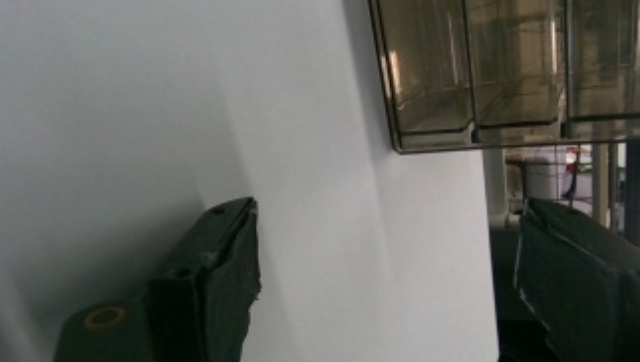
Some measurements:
Prompt: Say the depth of the point at (289, 325). Tell me briefly.
Response: Depth: 0.134 metres.

Prompt: Tell me how far into the scene the point at (633, 283) sits, measured from the camera. Tell me briefly.
Response: 0.059 metres from the camera.

Prompt: So how far away from us is the point at (60, 54) in this picture? Tell me briefly.
Response: Estimated at 0.082 metres.

Prompt: How far does the point at (289, 325) sit from the point at (209, 185)? Tell me briefly.
Response: ~0.053 metres

